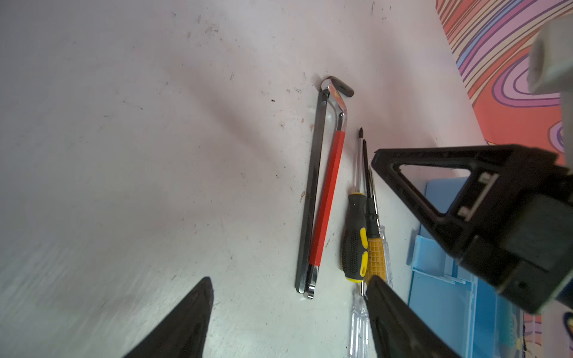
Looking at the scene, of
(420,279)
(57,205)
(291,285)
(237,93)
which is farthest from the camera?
(420,279)

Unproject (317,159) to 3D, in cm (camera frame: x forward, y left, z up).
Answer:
(19.6, -2.8, 1.4)

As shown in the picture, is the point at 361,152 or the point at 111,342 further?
the point at 361,152

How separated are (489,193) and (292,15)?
0.663 feet

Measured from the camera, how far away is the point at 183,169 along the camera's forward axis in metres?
0.133

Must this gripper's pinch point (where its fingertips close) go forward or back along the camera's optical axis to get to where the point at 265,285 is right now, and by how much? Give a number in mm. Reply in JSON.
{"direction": "forward", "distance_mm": 70}

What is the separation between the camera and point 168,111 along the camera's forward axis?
5.12 inches

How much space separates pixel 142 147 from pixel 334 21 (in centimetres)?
22.6

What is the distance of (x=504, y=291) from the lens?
0.095m

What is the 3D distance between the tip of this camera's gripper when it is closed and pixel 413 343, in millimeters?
51

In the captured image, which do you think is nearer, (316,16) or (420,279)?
(316,16)

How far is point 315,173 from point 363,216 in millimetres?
70

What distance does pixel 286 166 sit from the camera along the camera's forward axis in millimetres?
179

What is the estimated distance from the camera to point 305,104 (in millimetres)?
194

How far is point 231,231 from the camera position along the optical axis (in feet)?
0.492

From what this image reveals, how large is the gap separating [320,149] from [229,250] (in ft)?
0.389

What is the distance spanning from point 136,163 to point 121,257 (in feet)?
0.166

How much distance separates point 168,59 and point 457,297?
0.368 m

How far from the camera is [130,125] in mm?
119

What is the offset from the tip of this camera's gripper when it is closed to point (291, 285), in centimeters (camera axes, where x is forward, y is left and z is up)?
(8.4, -0.3, -4.1)

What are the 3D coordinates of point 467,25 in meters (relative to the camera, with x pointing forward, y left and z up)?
(0.432, -0.386, 0.303)

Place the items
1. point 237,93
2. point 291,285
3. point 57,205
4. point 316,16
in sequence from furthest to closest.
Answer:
point 316,16, point 291,285, point 237,93, point 57,205

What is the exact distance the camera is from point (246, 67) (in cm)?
16.2

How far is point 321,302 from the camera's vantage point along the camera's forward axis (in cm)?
19.8

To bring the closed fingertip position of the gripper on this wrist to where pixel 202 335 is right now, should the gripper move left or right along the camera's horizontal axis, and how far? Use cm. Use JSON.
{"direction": "left", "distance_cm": 3.5}

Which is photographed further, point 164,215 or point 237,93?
point 237,93

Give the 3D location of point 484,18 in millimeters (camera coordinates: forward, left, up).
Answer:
(412, -404, 303)
